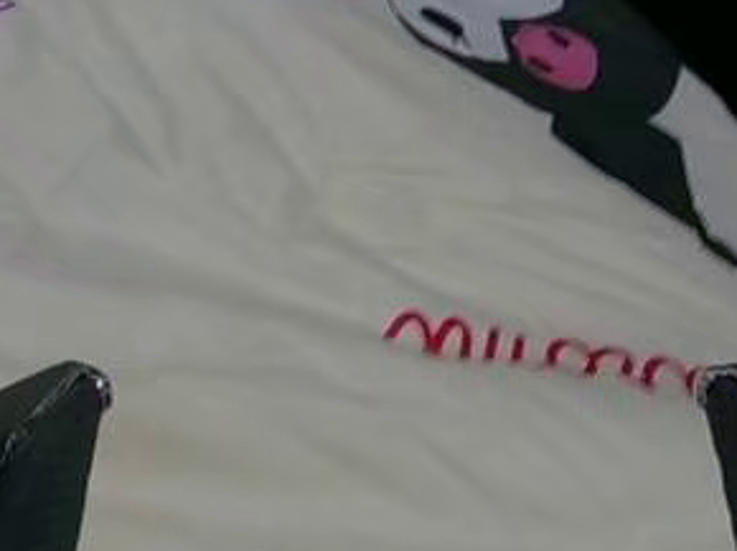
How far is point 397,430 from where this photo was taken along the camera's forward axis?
0.876ft

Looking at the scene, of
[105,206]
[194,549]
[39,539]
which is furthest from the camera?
[105,206]

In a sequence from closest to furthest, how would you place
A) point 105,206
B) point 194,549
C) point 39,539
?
point 39,539, point 194,549, point 105,206

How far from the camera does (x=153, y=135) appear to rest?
334 millimetres

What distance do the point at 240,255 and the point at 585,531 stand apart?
0.124 meters

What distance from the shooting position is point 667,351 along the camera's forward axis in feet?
1.058

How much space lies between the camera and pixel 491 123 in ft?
1.296

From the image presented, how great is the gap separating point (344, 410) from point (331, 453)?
0.015 m

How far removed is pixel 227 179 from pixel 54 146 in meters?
0.055

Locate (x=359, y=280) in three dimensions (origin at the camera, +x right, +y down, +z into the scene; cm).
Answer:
(-0.3, 0.1, 31.2)

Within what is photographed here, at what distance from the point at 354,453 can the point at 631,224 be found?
0.166 meters

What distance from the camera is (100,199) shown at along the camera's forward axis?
306 millimetres

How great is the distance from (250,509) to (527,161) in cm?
19.7

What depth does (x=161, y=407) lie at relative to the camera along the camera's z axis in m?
0.253

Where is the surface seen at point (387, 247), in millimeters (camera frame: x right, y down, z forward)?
(6, -9, 329)

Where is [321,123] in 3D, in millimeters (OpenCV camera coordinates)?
(-17, -54, 363)

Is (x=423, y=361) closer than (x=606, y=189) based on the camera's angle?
Yes

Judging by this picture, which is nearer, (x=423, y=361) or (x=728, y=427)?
(x=728, y=427)

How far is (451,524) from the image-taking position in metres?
0.248

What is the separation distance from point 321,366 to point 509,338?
63 mm

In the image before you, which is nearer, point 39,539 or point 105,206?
point 39,539

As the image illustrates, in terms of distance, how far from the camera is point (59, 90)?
1.099ft

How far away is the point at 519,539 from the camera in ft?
0.821
